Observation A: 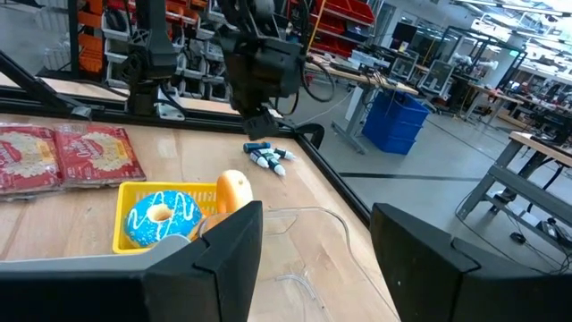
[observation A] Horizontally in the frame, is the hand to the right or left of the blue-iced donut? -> right
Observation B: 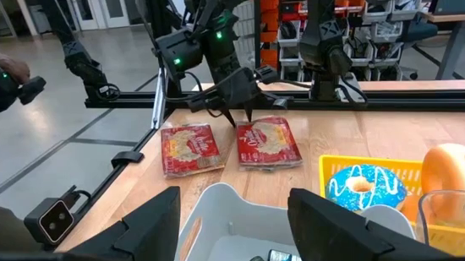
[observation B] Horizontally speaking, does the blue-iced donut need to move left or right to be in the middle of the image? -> left
